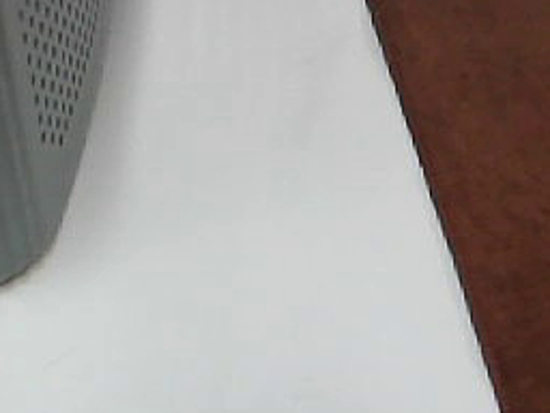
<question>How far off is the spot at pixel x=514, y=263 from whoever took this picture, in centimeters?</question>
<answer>Approximately 47.4cm</answer>
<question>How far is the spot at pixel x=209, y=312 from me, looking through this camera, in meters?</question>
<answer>Approximately 0.455m</answer>
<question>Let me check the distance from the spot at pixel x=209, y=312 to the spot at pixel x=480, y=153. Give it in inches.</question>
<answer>Approximately 6.3in</answer>
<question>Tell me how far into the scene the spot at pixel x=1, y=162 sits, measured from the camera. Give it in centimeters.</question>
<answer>Approximately 40.9cm</answer>
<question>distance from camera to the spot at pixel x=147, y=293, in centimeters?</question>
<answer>Approximately 46.2cm</answer>
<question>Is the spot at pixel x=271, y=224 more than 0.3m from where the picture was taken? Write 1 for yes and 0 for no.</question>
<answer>1</answer>
